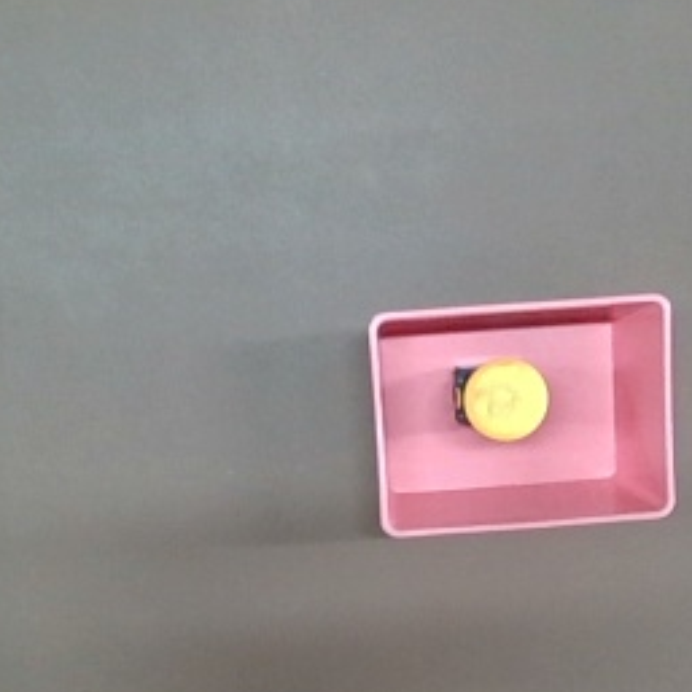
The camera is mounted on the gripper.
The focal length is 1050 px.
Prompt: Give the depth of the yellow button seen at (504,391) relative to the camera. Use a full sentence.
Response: Along the camera's viewing axis, the yellow button seen at (504,391) is 48.8 centimeters out.

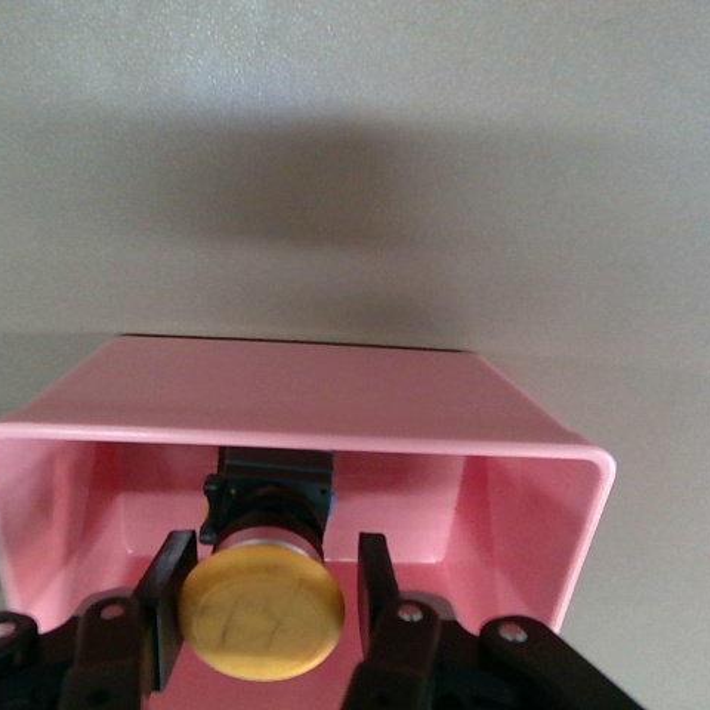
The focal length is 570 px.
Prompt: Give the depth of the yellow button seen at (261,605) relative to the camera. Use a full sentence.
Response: Along the camera's viewing axis, the yellow button seen at (261,605) is 12.6 centimeters out.

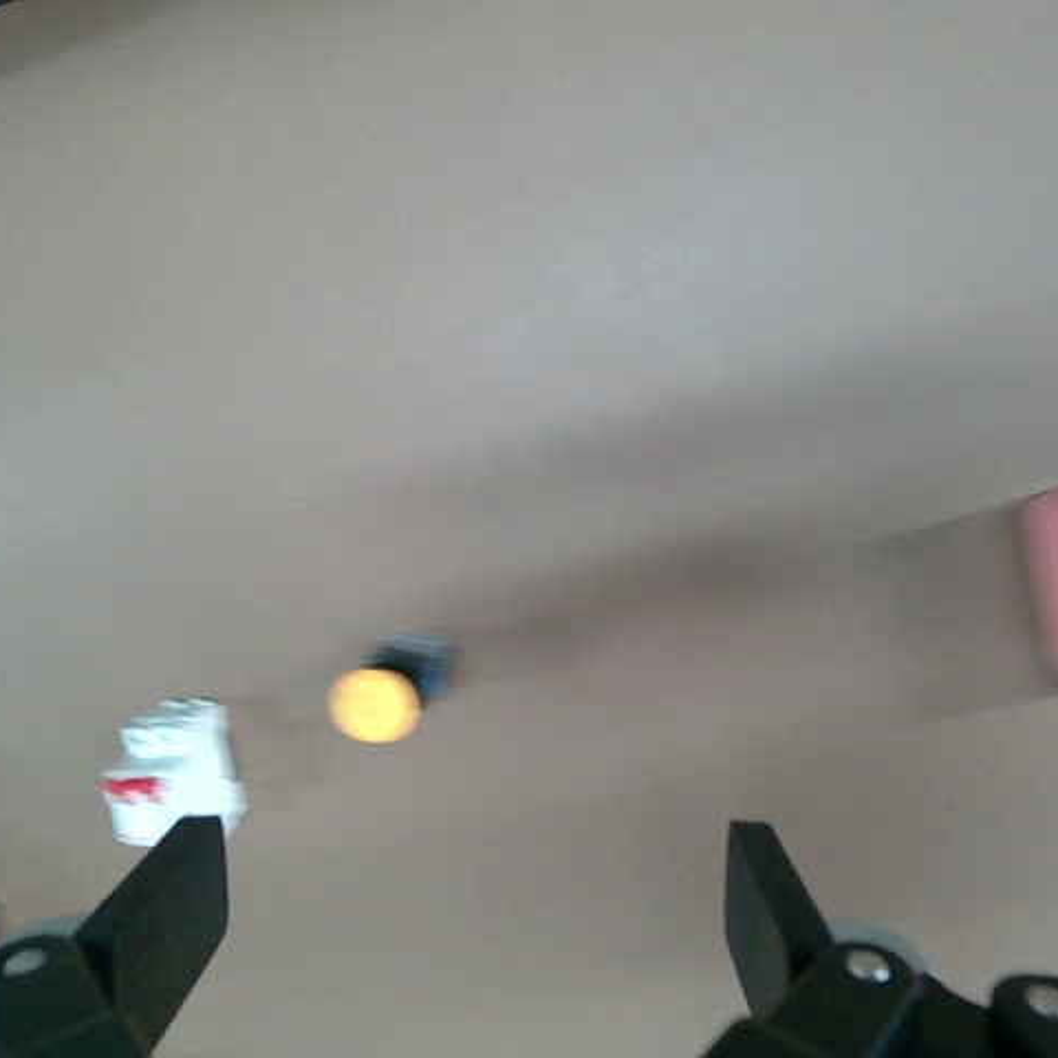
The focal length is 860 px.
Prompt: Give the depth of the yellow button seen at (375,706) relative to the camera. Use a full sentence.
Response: Along the camera's viewing axis, the yellow button seen at (375,706) is 43.5 centimeters out.

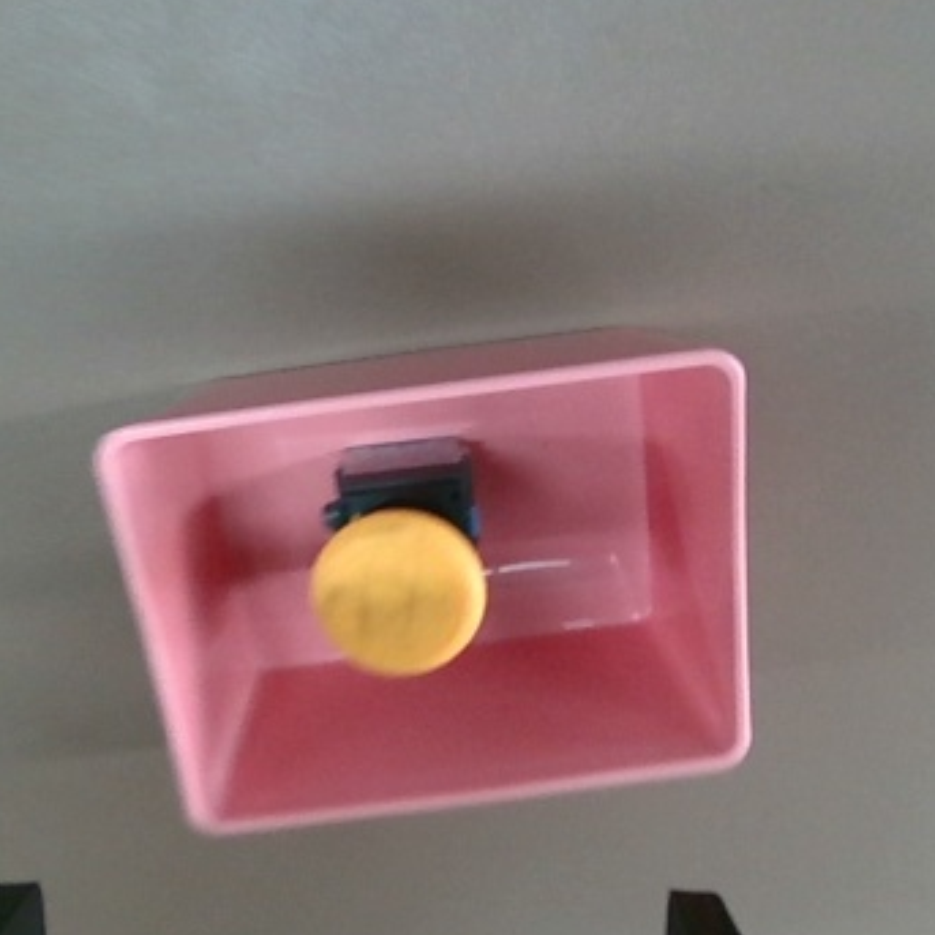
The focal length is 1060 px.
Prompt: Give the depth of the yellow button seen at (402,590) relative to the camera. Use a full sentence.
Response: Along the camera's viewing axis, the yellow button seen at (402,590) is 23.6 centimeters out.

